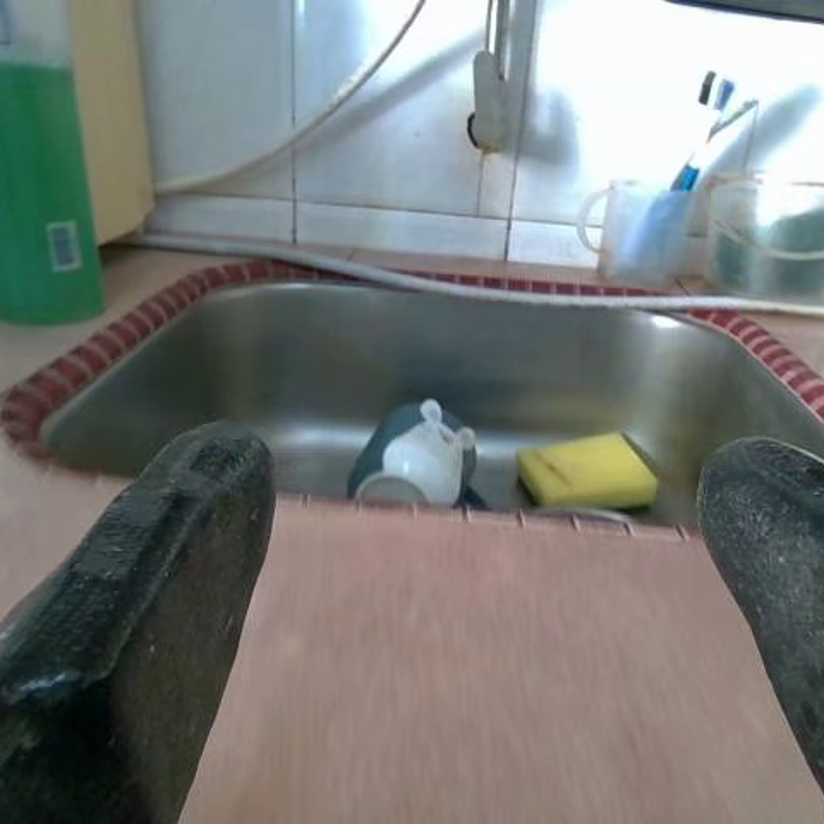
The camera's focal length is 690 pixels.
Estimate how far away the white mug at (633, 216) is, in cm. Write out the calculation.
True size ≈ 7.8 cm
Edge pixels: (623, 280), (639, 180)
Apparent size = sqrt((639 - 623)^2 + (280 - 180)^2) = 101 px
Distance from the camera = focal length * true size / apparent size = 690 * 7.8 / 101 = 53.3 cm
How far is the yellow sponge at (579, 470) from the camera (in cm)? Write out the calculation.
True size ≈ 10.3 cm
Edge pixels: (519, 470), (649, 470)
Apparent size = 649 - 519 = 130 px
Distance from the camera = focal length * true size / apparent size = 690 * 10.3 / 130 = 54.7 cm
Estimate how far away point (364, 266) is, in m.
0.547
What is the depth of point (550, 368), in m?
0.569
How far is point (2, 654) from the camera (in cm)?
5.7
